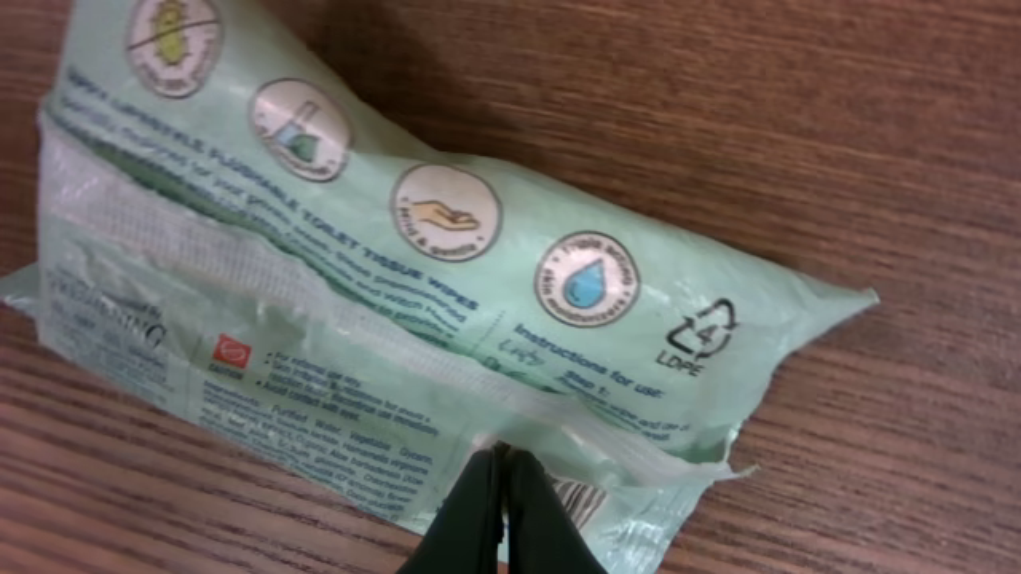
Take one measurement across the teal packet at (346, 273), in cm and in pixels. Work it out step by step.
Actual size ≈ 13.4 cm
Edges: (43, 131), (726, 451)
Size in the image = sqrt((726 - 43)^2 + (451 - 131)^2) = 754 px
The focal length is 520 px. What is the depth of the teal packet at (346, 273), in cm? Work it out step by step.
Distance from the camera = focal length * actual size / size in the image = 520 * 13.4 / 754 = 9.2 cm
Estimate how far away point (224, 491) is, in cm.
12.2
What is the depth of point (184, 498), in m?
0.125
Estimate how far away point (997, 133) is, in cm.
8.0
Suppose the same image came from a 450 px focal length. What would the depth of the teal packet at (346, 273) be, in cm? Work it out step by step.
Distance from the camera = focal length * actual size / size in the image = 450 * 13.4 / 754 = 8.0 cm
